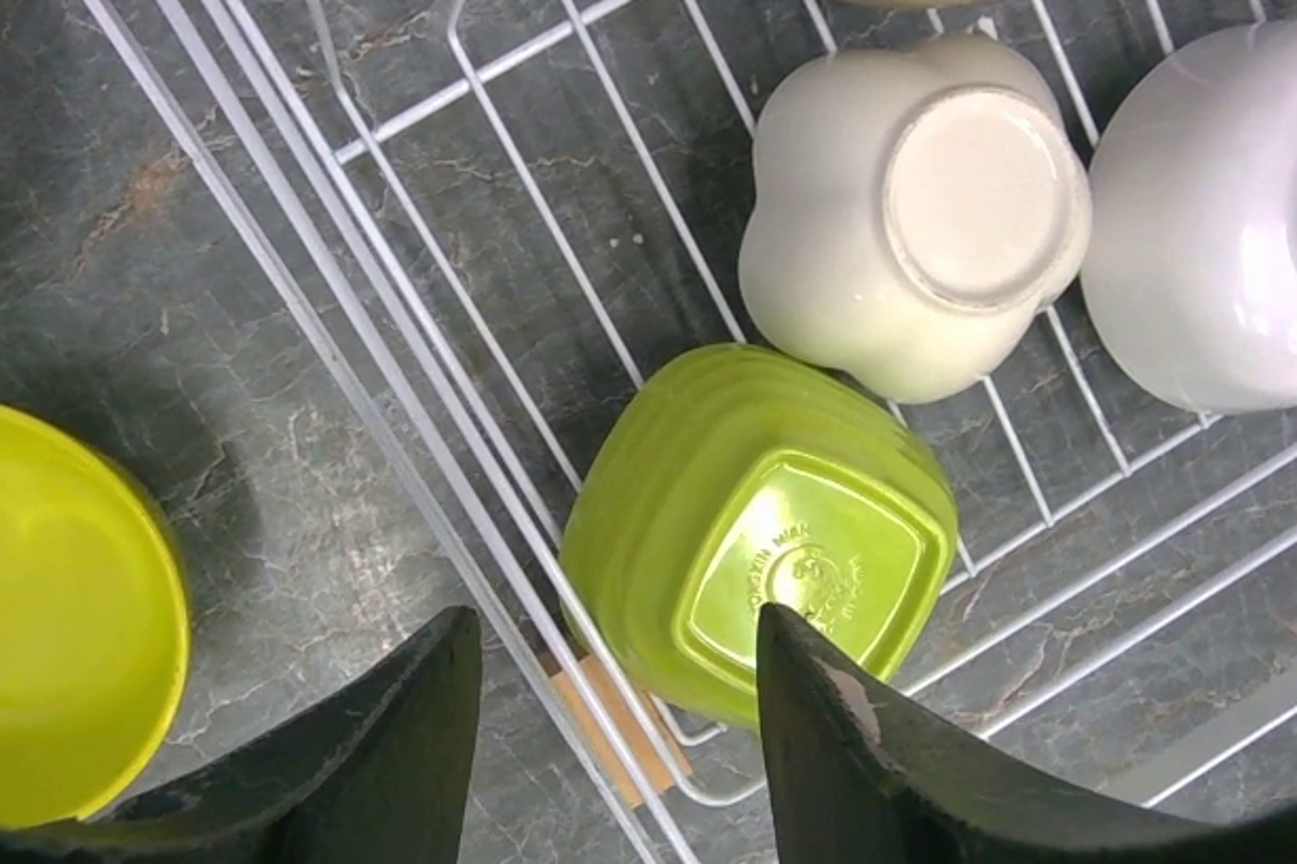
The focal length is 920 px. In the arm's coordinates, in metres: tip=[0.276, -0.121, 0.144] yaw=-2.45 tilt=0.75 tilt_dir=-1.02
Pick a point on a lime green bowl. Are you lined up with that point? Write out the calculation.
Lime green bowl: pixel (765, 491)
Spot straight below the gripper: (572, 534)
Error right in the picture ~ 0.042 m
Error up in the picture ~ 0.015 m
Picture right, in the arm's axes = (cos(yaw), sin(yaw)) = (cos(-2.45), sin(-2.45)) = (-0.770, -0.638)
Picture up, in the arm's axes = (-sin(yaw), cos(yaw)) = (0.638, -0.770)
Move = error right * picture right + error up * picture up = 0.042 * (-0.770, -0.638) + 0.015 * (0.638, -0.770) = (-0.023, -0.038) m
Target = tip + move = (0.276, -0.121) + (-0.023, -0.038) = (0.253, -0.159) m
Length of the move = sqrt((-0.023)**2 + (-0.038)**2) = 0.044 m
Lined up (within 0.02 m)? 0.044 >= 0.02, so no
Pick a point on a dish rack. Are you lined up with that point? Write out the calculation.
Dish rack: pixel (317, 106)
Spot straight below the gripper: (572, 534)
Error right in the picture ~ -0.066 m
Error up in the picture ~ 0.115 m
Picture right, in the arm's axes = (cos(yaw), sin(yaw)) = (cos(-2.45), sin(-2.45)) = (-0.770, -0.638)
Picture up, in the arm's axes = (-sin(yaw), cos(yaw)) = (0.638, -0.770)
Move = error right * picture right + error up * picture up = -0.066 * (-0.770, -0.638) + 0.115 * (0.638, -0.770) = (0.124, -0.046) m
Target = tip + move = (0.276, -0.121) + (0.124, -0.046) = (0.400, -0.167) m
Length of the move = sqrt(0.124**2 + (-0.046)**2) = 0.132 m
Lined up (within 0.02 m)? 0.132 >= 0.02, so no
